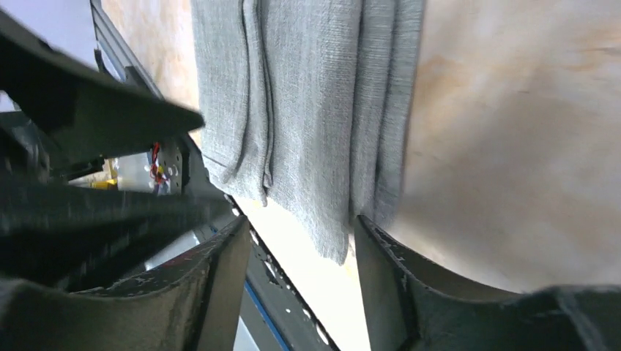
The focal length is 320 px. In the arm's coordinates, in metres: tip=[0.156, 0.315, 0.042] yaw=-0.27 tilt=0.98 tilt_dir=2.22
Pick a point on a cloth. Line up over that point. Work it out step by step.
Cloth: pixel (307, 62)
Where the gripper would land: (333, 209)
Offset right in the image ≈ -0.021 m
Offset up in the image ≈ 0.071 m
Image right, in the arm's axes = (cos(yaw), sin(yaw)) = (cos(-0.27), sin(-0.27)) = (0.964, -0.267)
Image up, in the arm's axes = (-sin(yaw), cos(yaw)) = (0.267, 0.964)
Move = offset right * image right + offset up * image up = -0.021 * (0.964, -0.267) + 0.071 * (0.267, 0.964) = (-0.001, 0.074) m
Goal = tip + move = (0.156, 0.315) + (-0.001, 0.074) = (0.155, 0.389) m
Length of the move = sqrt((-0.001)^2 + 0.074^2) = 0.074 m
Lined up to begin with (within 0.02 m)? 0.074 >= 0.02, so no
